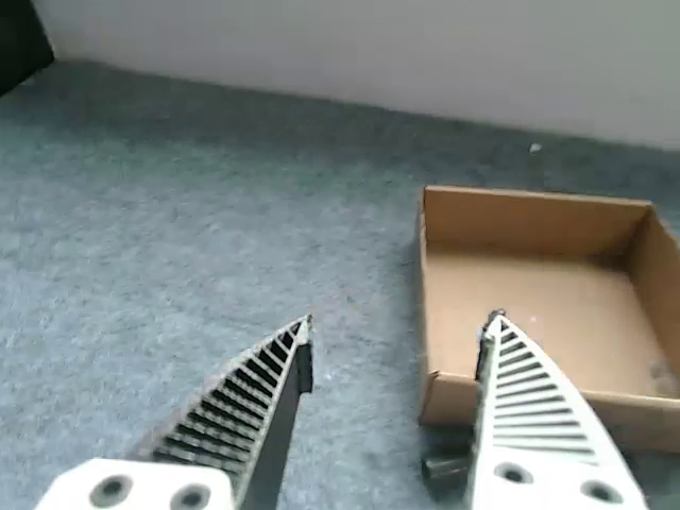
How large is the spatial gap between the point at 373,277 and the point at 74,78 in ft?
1.399

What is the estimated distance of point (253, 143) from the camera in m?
0.447

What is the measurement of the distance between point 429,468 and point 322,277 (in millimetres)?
146

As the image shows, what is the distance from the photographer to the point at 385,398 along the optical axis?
272mm

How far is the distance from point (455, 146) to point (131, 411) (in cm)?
34.3

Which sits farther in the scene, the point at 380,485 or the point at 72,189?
the point at 72,189

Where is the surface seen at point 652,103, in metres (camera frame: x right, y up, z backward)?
(0.280, 0.136, -0.428)

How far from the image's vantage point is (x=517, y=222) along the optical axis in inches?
13.30

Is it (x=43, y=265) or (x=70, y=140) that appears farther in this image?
(x=70, y=140)

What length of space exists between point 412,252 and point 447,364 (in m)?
0.097

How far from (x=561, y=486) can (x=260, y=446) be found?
50mm

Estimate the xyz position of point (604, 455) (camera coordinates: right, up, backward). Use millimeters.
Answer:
(43, -33, -79)

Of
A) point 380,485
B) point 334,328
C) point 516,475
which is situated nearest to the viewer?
point 516,475

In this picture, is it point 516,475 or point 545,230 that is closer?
point 516,475

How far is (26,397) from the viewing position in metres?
0.274

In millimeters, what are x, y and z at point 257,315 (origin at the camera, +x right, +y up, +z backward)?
(-53, -38, -313)

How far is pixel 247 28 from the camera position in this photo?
1.551 ft

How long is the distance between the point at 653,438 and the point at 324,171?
0.298m

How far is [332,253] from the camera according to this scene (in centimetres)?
35.1

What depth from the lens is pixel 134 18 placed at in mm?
496

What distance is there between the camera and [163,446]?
0.277 feet

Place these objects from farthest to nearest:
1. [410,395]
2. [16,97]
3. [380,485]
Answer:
[16,97] → [410,395] → [380,485]

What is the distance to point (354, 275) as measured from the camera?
33.6cm
